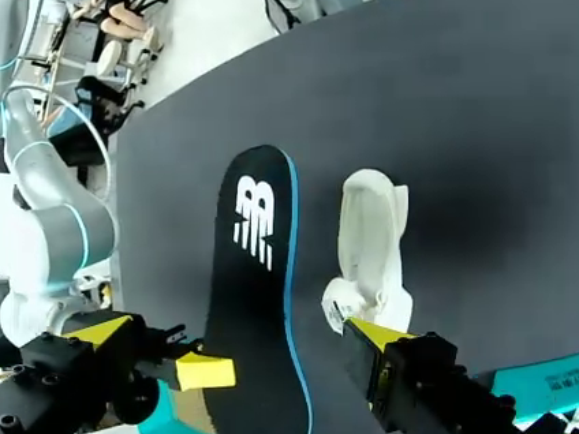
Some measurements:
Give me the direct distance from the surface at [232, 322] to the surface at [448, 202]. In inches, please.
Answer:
13.7
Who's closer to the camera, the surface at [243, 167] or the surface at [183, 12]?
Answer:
surface at [243, 167]
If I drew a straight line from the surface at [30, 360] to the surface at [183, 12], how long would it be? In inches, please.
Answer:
106.8
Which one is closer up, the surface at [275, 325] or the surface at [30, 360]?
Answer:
surface at [30, 360]
